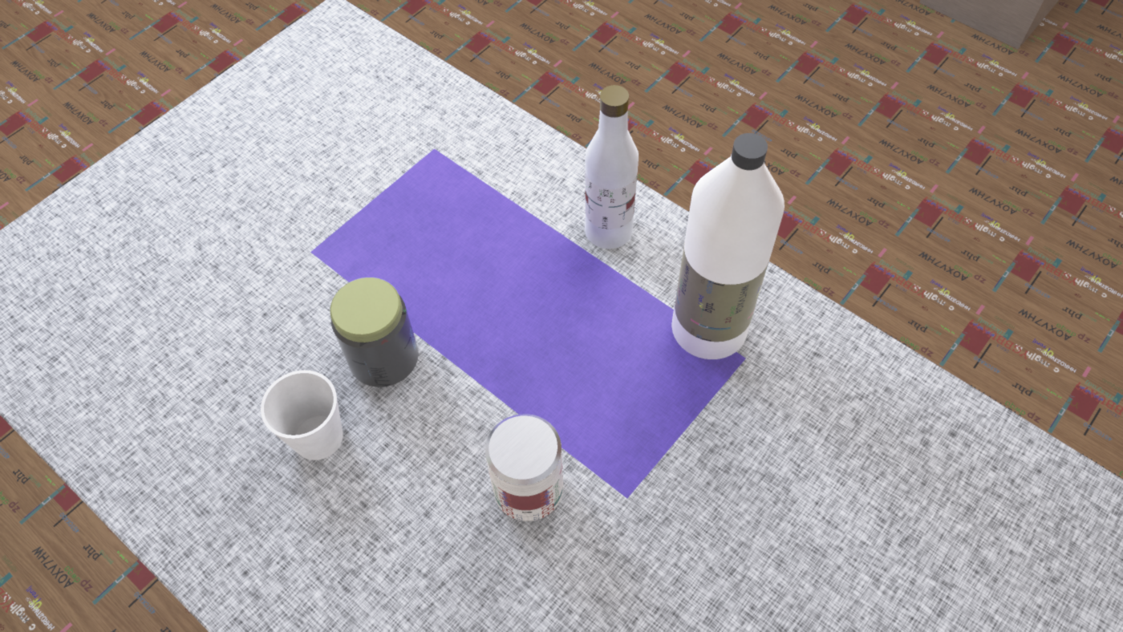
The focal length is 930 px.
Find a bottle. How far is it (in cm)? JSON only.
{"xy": [727, 251], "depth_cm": 89.0}
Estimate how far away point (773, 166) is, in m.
2.22
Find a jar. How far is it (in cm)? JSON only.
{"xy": [374, 331], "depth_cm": 96.2}
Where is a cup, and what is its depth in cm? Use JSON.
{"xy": [304, 413], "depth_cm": 102.3}
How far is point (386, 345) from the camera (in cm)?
98.2
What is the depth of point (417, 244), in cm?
116.1
